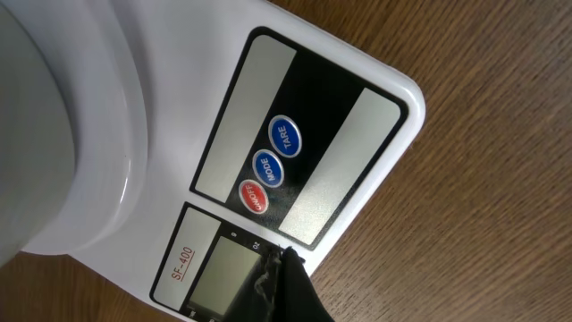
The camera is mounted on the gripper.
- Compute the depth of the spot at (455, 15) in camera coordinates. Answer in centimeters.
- Approx. 9.2 cm
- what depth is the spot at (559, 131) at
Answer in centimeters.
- Approx. 9.6 cm
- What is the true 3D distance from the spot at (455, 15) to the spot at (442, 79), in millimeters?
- Approx. 20 mm
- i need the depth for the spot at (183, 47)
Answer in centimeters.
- Approx. 9.5 cm
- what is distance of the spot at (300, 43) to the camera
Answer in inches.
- Approx. 3.5 in
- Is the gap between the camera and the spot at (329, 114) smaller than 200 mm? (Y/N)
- Y
